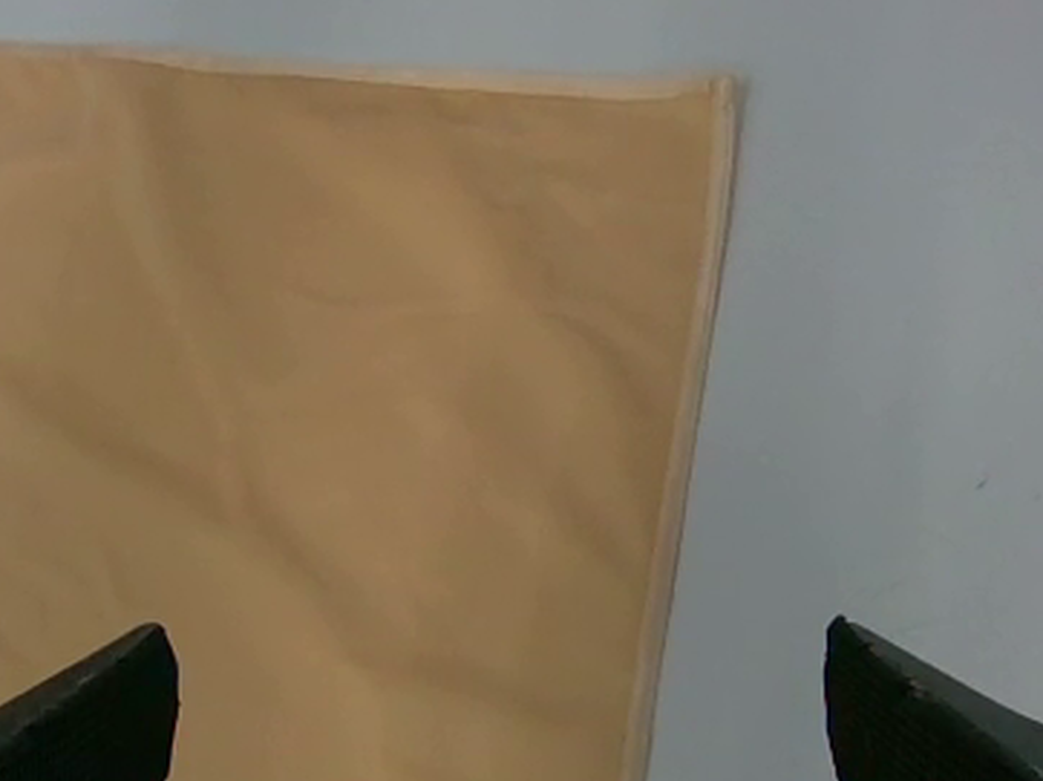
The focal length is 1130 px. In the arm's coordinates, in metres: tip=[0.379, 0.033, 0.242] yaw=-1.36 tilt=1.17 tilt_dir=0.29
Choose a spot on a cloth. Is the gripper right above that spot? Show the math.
Cloth: at (10, 355)
Spot straight below the gripper: (635, 746)
Error right in the image ≈ -0.245 m
Error up in the image ≈ 0.158 m
Image right, in the arm's axes = (cos(yaw), sin(yaw)) = (cos(-1.36), sin(-1.36)) = (0.209, -0.978)
Image up, in the arm's axes = (-sin(yaw), cos(yaw)) = (0.978, 0.209)
Move = error right × image right + error up × image up = -0.245 × (0.209, -0.978) + 0.158 × (0.978, 0.209) = (0.103, 0.273) m
New position = tip + move = (0.379, 0.033) + (0.103, 0.273) = (0.482, 0.306) m
Distance to move = √(0.103² + 0.273²) = 0.292 m
Lined up (within 0.02 m)? 0.292 ≥ 0.02, so no
